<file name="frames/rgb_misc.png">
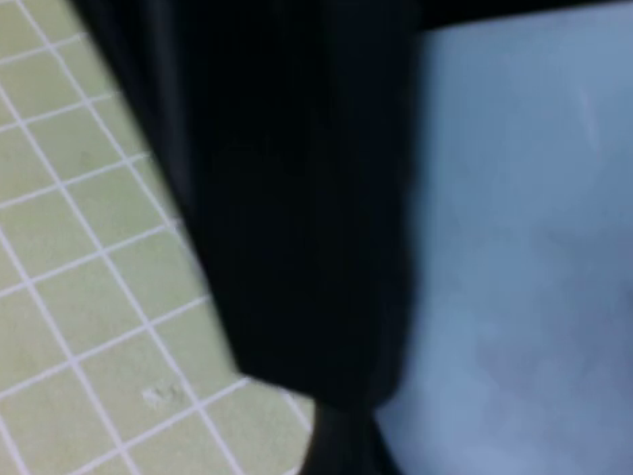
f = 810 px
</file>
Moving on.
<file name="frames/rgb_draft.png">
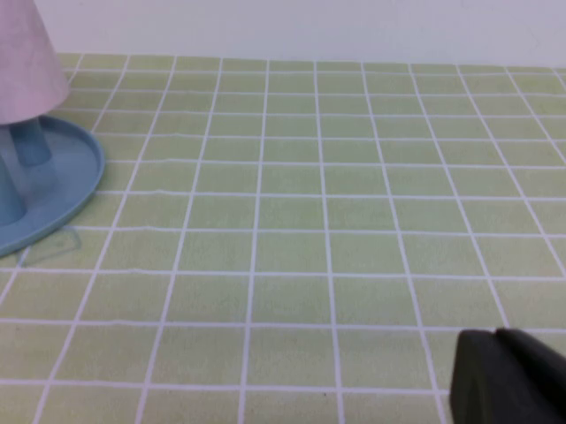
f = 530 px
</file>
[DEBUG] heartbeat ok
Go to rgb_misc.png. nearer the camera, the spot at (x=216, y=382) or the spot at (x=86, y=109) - The spot at (x=216, y=382)
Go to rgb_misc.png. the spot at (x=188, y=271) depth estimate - 0.425 meters
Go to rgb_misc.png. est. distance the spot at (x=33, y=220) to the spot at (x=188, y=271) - 0.087 meters
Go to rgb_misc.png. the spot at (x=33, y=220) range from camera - 0.423 meters
